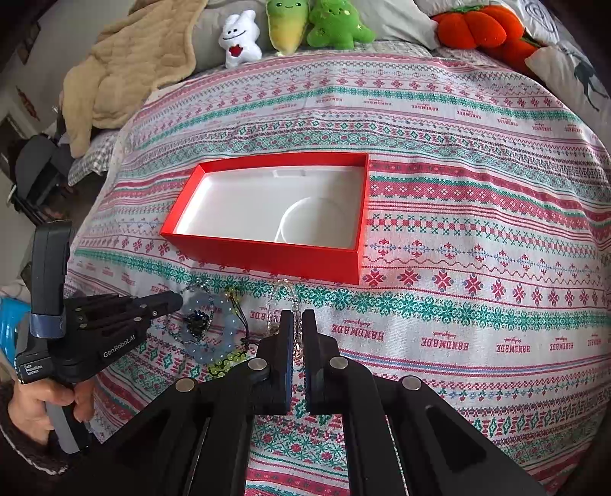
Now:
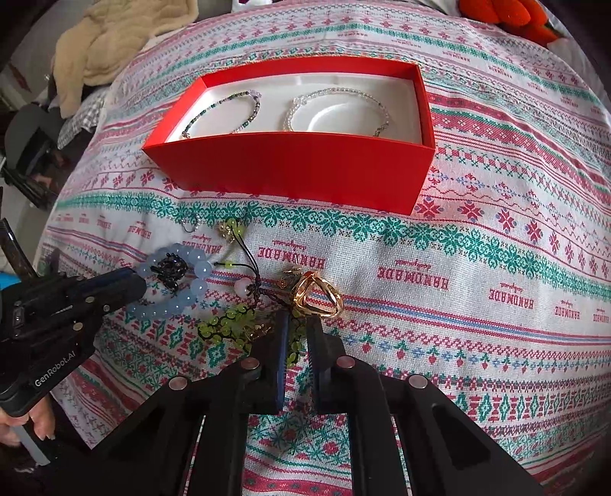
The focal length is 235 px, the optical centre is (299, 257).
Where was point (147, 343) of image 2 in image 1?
[171, 375]
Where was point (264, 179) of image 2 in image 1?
[251, 263]
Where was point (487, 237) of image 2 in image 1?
[420, 298]
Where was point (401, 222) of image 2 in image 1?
[348, 292]
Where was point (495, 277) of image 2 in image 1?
[428, 328]
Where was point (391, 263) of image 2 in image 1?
[341, 322]
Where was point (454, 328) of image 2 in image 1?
[390, 368]
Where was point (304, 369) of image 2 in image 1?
hidden
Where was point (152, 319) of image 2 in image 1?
[173, 358]
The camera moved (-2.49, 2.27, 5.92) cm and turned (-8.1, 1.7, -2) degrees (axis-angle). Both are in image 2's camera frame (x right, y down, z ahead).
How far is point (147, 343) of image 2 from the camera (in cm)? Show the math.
Match in image 1: (171, 375)
Lens distortion: too large to triangulate
Estimated depth ≈ 13.4 cm
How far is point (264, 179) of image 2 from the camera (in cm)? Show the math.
Match in image 1: (251, 263)
Lens distortion: small
Corrected for the turn = (251, 263) rotated by (8.1, -1.7, 2) degrees = (244, 228)
Shift in y = 228 - 179 = 49 px
Pixels from centre = 228 - 257 = -29 px
Depth = (focal length · move down - pixels from centre · move ahead) / shift = (235 · 2.27 - (-29) · 5.92) / 49 = (533.45 - (-171.68)) / 49 = 705.13 / 49 = 14.4 cm
